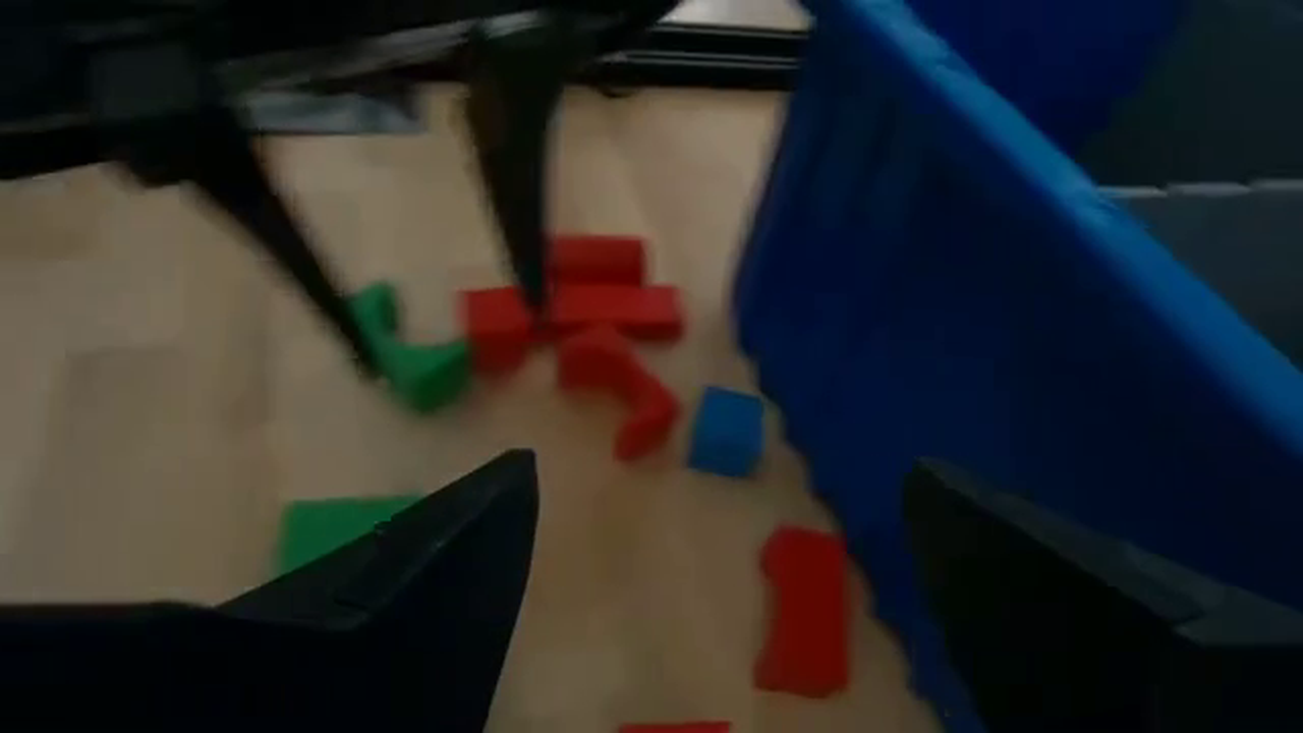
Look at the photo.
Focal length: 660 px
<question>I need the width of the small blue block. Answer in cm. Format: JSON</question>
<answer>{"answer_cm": 3.4}</answer>
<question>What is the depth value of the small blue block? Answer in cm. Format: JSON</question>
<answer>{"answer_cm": 31.7}</answer>
